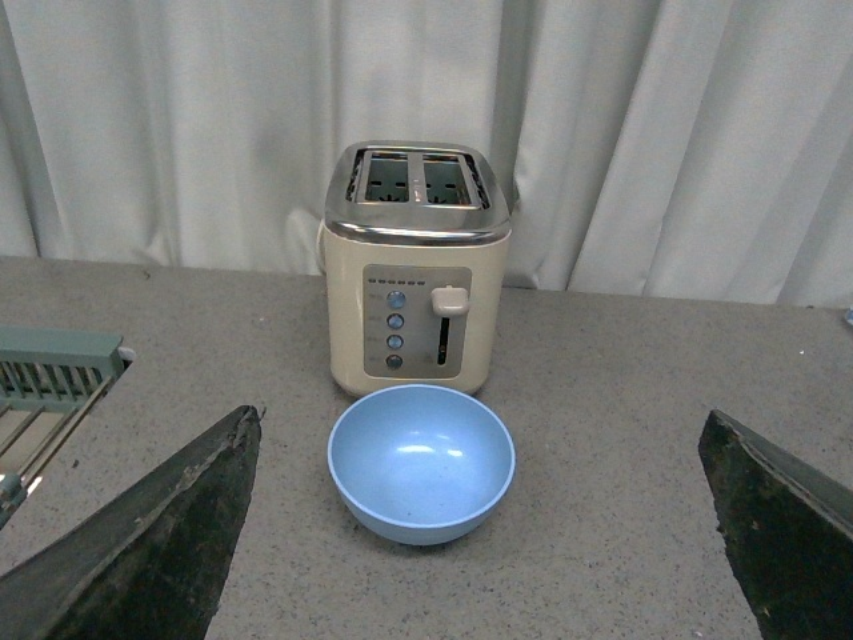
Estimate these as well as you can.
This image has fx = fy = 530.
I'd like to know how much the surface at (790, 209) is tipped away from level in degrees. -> 89
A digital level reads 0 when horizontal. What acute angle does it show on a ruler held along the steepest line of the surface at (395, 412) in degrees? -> 74
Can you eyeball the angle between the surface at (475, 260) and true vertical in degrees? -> 6
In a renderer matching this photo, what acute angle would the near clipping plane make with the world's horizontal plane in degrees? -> 58
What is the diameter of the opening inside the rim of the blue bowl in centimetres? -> 13
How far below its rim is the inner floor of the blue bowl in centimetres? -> 6
